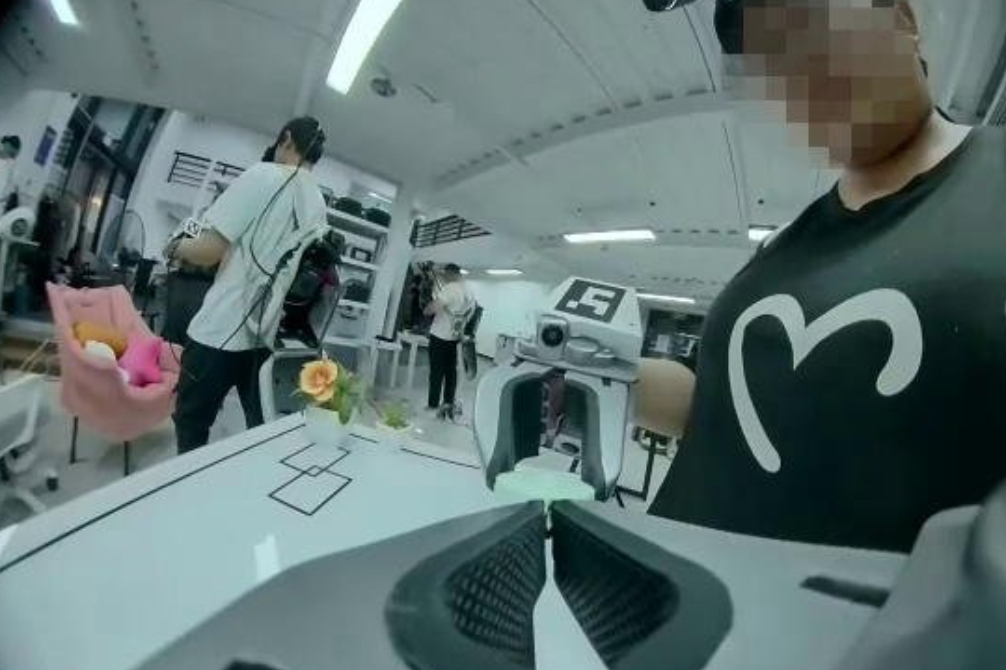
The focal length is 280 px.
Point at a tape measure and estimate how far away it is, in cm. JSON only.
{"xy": [546, 482], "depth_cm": 13.8}
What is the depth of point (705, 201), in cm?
256.8
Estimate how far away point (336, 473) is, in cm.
33.9
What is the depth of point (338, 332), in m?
2.766
